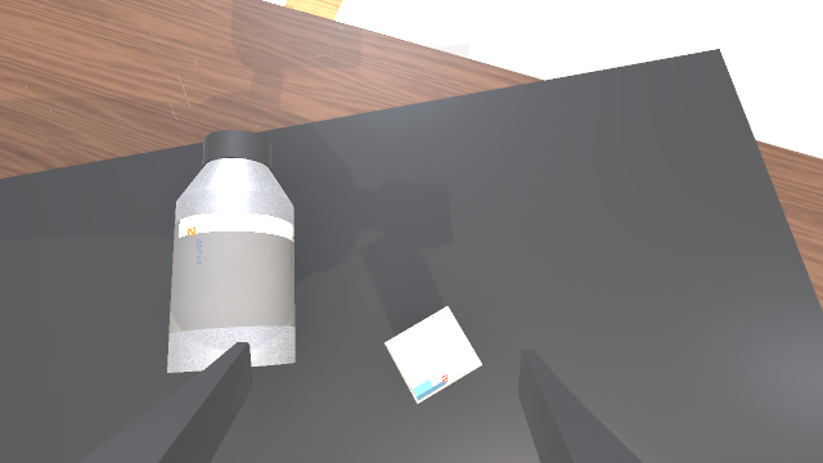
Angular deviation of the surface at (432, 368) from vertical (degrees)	90 degrees
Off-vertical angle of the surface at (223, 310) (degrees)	78 degrees
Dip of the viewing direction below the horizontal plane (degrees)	76 degrees
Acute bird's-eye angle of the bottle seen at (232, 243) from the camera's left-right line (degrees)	86 degrees
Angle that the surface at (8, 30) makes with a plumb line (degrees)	90 degrees
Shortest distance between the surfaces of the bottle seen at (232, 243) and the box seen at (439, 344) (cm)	4.3 cm
